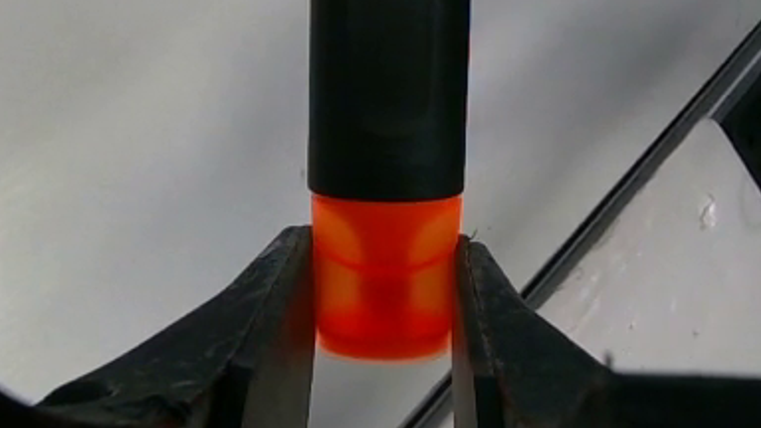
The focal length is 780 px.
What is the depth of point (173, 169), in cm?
29.7
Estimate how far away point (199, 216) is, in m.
0.30
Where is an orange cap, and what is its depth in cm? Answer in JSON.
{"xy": [383, 252], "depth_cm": 13.3}
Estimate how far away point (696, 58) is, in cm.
43.5
